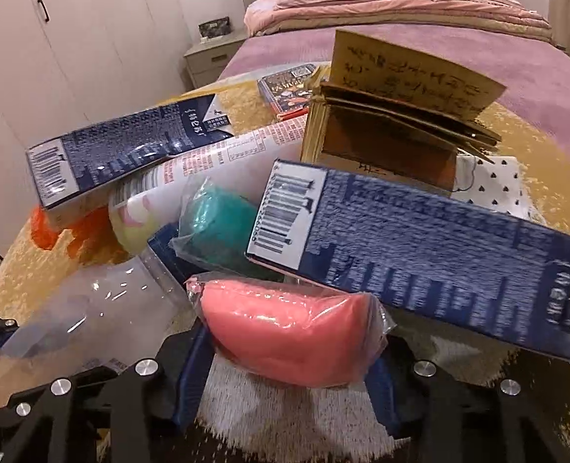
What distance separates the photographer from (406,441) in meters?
0.09

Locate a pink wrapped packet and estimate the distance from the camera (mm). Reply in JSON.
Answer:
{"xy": [288, 335], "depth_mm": 85}

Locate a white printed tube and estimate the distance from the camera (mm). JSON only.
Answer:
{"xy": [209, 163], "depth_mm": 152}

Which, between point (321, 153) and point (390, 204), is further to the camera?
point (321, 153)

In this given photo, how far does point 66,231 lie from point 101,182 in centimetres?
15.3

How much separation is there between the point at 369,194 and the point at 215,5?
8.083 feet

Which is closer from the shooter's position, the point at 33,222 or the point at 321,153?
the point at 321,153

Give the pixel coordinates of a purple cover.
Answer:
(535, 79)

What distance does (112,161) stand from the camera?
0.14 metres

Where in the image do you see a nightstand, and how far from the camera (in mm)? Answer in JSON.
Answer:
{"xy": [209, 57], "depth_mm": 1790}

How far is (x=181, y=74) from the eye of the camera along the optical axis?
190.3cm

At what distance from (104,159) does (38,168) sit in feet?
0.12

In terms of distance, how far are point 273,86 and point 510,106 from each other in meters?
0.65

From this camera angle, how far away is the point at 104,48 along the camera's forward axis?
1115mm

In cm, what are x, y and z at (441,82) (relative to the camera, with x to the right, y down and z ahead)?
(6.4, -6.2, 10.3)

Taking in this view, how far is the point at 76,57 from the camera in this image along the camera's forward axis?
0.95m

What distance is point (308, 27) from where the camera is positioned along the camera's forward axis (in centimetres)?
120.4

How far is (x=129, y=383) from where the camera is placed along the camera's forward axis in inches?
2.61

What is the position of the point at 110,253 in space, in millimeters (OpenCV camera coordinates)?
(-129, 16, 198)

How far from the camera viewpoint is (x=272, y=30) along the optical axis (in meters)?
1.24

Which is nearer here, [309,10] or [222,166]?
[222,166]
